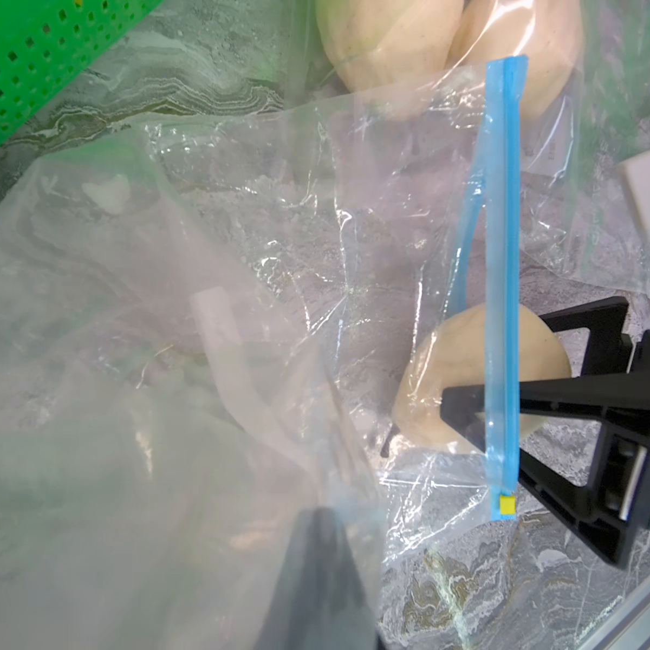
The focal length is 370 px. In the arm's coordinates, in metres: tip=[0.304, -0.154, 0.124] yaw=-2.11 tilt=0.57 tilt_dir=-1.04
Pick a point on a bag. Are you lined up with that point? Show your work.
Bag: pixel (253, 253)
Where the gripper would land: (259, 422)
Error right in the picture ≈ -0.003 m
Error up in the picture ≈ 0.088 m
Picture right, in the arm's axes = (cos(yaw), sin(yaw)) = (cos(-2.11), sin(-2.11)) = (-0.513, -0.858)
Picture up, in the arm's axes = (-sin(yaw), cos(yaw)) = (0.858, -0.513)
Move = error right × picture right + error up × picture up = -0.003 × (-0.513, -0.858) + 0.088 × (0.858, -0.513) = (0.077, -0.043) m
New position = tip + move = (0.304, -0.154) + (0.077, -0.043) = (0.381, -0.197) m
Length of the move = √(0.077² + (-0.043)²) = 0.088 m
Lined up (within 0.02 m)? 0.088 ≥ 0.02, so no
